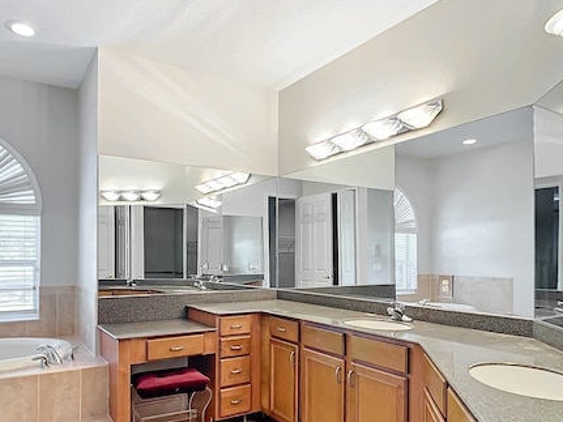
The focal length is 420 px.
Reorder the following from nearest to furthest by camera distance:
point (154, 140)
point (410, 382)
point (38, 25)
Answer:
point (410, 382) < point (38, 25) < point (154, 140)

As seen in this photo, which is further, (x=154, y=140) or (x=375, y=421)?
(x=154, y=140)

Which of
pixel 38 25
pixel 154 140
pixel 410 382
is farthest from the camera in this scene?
pixel 154 140

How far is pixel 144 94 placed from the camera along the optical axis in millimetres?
3216

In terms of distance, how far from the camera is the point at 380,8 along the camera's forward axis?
8.98 feet

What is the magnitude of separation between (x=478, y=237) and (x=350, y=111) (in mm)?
1350

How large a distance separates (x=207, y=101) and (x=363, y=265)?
6.06ft

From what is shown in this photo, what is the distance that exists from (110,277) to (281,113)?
2105 mm

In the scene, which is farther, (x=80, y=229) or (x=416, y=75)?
(x=80, y=229)

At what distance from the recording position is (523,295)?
7.12ft

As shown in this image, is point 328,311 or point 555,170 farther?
point 328,311

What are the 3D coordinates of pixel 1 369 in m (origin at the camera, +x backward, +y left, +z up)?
(-2.37, 1.73, -0.97)

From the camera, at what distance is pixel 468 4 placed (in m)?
2.54

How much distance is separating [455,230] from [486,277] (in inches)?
12.5

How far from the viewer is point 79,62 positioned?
3218mm

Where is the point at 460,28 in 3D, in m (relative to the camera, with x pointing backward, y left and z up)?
(-2.58, -0.99, 1.02)

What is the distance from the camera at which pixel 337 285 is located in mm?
3279

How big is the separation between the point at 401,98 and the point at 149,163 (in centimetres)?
186

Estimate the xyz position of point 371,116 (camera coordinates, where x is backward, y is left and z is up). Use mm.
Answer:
(-3091, -617, 646)

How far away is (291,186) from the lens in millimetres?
3757

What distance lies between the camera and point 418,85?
278 centimetres

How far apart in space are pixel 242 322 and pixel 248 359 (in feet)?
0.92

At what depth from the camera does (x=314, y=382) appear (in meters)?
2.53
